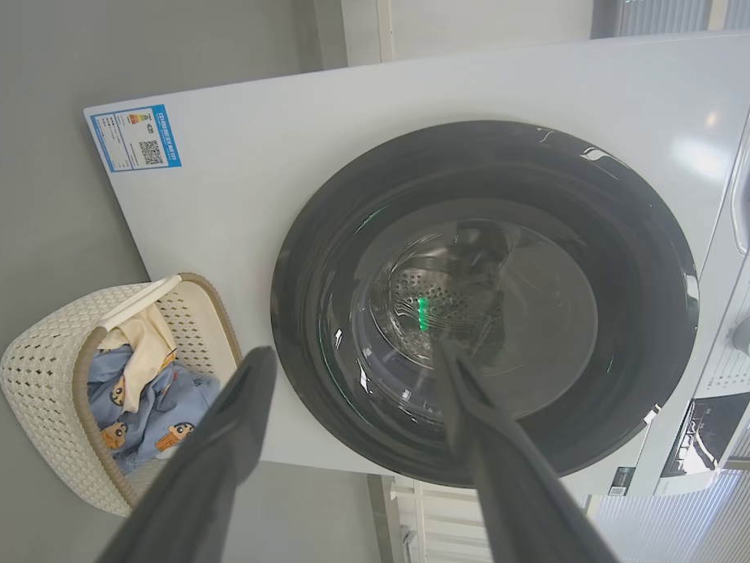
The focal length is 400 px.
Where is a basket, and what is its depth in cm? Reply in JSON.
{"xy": [46, 360], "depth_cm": 36.0}
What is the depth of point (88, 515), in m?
0.48
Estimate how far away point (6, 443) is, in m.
0.39
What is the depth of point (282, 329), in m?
0.50
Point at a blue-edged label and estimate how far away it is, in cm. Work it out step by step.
Pixel: (133, 131)
Edges: (130, 108), (140, 169)
Size in pixels = sqrt((140 - 130)**2 + (169 - 108)**2) = 62 px
Physical size ~ 6.7 cm
Distance = focal length * physical size / size in pixels = 400 * 6.7 / 62 = 43.2 cm
